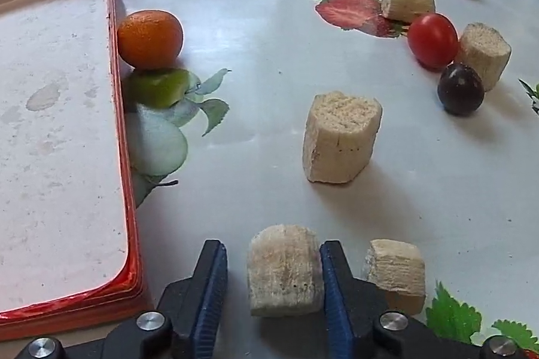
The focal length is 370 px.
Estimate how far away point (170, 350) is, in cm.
7.5
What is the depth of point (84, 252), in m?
0.125
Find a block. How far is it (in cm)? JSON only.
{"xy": [341, 124], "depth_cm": 13.3}
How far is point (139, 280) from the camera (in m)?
0.096
